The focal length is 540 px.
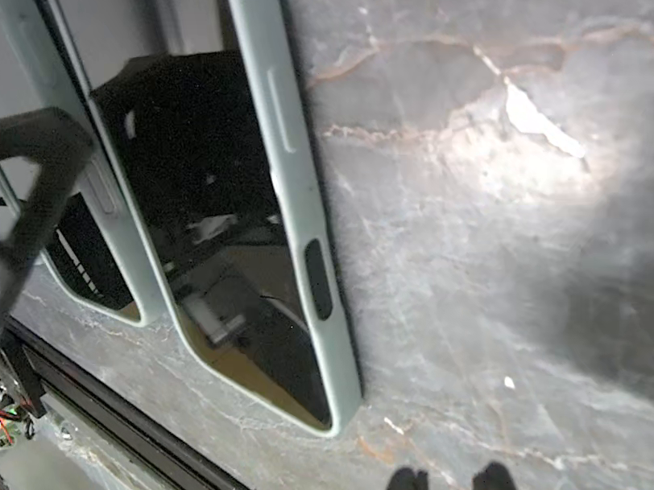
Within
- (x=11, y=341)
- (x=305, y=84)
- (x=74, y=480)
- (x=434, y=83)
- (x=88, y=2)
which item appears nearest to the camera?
(x=434, y=83)

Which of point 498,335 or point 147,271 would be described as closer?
point 498,335

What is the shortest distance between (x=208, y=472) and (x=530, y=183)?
0.243m

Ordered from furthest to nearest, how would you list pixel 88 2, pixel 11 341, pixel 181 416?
pixel 11 341
pixel 181 416
pixel 88 2

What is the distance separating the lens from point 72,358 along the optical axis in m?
0.360

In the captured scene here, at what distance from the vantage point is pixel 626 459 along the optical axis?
0.107m

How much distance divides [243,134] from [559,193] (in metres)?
0.071

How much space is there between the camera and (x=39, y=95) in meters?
0.182

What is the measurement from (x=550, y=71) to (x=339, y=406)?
0.354 feet

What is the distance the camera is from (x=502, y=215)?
99 mm

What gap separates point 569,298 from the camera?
9.7 cm

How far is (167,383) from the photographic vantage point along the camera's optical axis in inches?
10.69

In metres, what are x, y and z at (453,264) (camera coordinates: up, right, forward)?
(-0.004, 0.028, 0.114)

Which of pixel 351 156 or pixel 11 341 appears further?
pixel 11 341

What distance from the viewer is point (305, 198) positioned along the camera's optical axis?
0.129 meters

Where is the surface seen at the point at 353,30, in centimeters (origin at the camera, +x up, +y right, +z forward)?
(3.9, 0.5, 10.3)

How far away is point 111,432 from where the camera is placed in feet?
1.243

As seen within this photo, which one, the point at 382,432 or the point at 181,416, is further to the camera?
the point at 181,416

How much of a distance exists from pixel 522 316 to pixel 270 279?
0.220ft

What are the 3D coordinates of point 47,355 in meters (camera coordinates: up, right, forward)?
(-0.060, -0.164, 0.391)

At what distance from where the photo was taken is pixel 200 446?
285mm

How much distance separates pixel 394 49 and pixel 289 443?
15.6 centimetres

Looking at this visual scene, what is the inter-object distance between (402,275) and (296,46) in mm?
53
